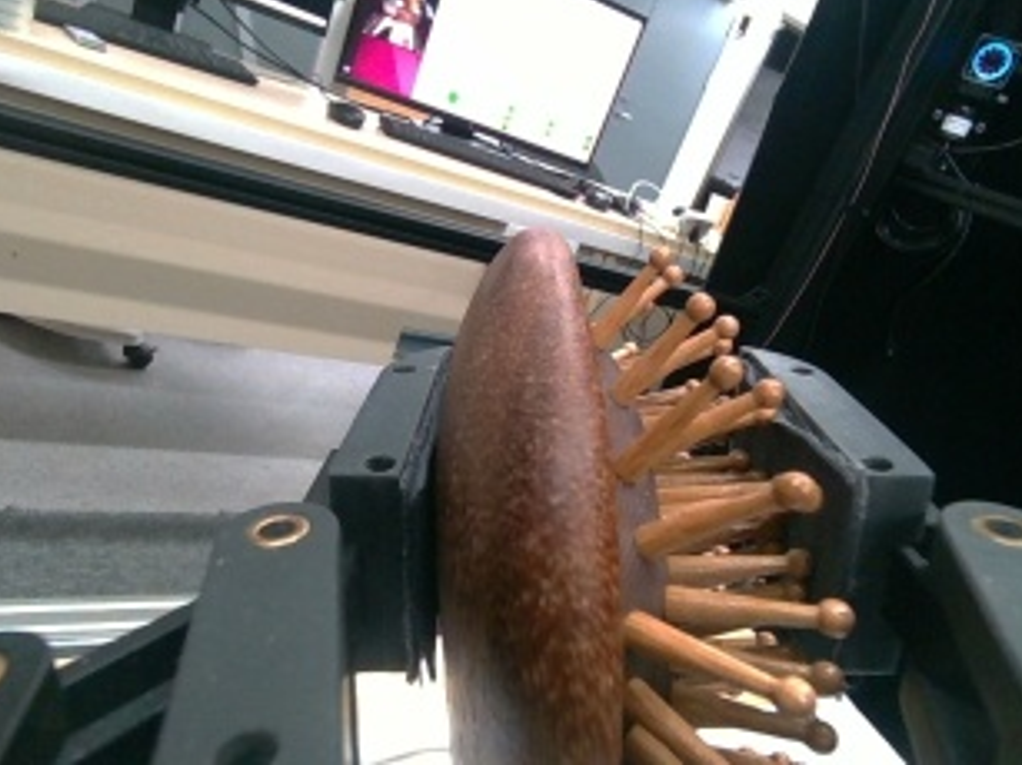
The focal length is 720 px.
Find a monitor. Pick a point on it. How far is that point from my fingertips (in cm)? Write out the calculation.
Where the fingertips would meet: pixel (585, 414), depth ≈ 11.4 cm
Monitor: pixel (494, 48), depth ≈ 154.8 cm
Forward = object depth - fingertip depth = 154.8 - 11.4 = 143.4 cm
Right of the fingertips ≈ -7.5 cm
Down from the fingertips ≈ -69.2 cm
Distance = √(forward² + right² + down²) = √(143.4² + (-7.5)² + (-69.2)²) = 159.4 cm
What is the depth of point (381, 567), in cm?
8.0
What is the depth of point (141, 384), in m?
1.643
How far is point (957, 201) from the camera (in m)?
1.200
